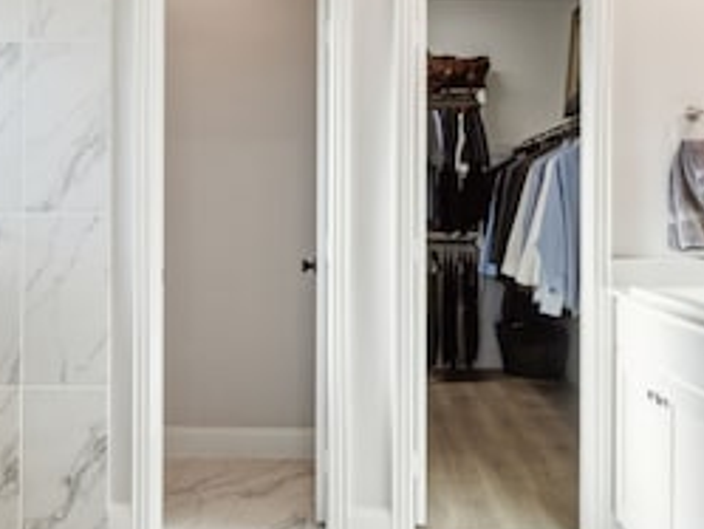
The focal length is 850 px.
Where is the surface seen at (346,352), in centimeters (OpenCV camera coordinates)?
(-2, 29, 289)

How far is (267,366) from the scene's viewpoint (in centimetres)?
385

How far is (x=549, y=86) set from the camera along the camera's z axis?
5.15 m

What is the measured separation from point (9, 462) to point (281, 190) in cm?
156

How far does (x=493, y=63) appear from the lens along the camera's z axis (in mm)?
5157

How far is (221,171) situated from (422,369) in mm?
1423

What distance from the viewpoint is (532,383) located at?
16.7ft

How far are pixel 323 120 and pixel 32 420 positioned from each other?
1415mm

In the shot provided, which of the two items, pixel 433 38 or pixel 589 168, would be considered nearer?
pixel 589 168

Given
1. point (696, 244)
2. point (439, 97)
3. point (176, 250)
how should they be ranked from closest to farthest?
1. point (696, 244)
2. point (176, 250)
3. point (439, 97)

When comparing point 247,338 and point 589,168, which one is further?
point 247,338

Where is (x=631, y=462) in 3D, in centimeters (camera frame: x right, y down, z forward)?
(86, 60, 263)

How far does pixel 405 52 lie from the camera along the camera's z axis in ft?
9.17

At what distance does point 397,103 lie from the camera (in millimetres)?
2814

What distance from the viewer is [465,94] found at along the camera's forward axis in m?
4.96

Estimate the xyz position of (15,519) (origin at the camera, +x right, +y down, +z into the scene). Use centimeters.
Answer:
(-113, 85, 293)

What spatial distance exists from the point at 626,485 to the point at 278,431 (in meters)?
1.66

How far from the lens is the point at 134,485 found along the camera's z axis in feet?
9.59

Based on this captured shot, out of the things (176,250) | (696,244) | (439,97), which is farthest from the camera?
(439,97)

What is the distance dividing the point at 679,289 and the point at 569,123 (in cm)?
151

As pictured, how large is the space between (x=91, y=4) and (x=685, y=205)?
6.86ft

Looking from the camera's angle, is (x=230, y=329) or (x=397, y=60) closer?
(x=397, y=60)

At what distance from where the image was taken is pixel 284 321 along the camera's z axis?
3841 millimetres
